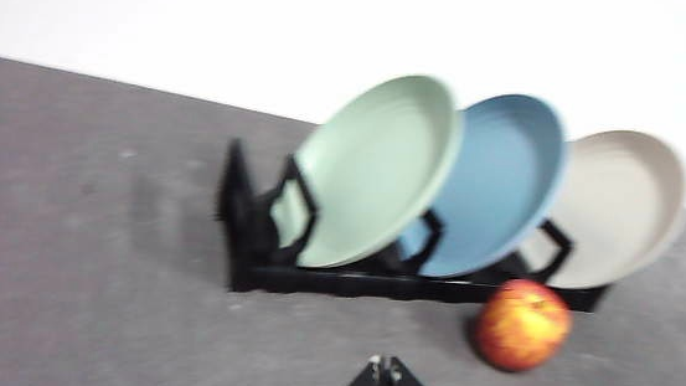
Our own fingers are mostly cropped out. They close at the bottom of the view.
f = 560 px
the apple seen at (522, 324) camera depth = 45 cm.
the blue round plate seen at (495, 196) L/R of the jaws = Right.
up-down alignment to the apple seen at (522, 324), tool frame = Down by 13 cm.
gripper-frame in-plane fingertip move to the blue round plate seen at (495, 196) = Right by 10 cm / down by 5 cm.
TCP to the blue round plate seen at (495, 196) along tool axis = 39 cm.
